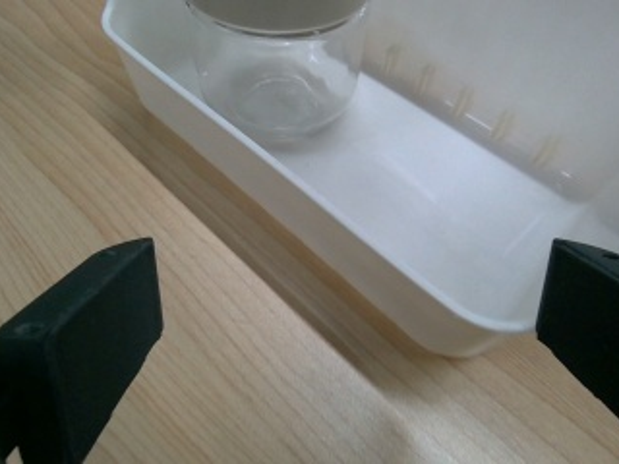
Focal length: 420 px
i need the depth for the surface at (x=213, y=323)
The surface at (x=213, y=323) sits about 6.5 in away.

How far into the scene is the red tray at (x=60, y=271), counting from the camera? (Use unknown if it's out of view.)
unknown

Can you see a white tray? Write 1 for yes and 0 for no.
1

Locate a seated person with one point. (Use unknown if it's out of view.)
unknown

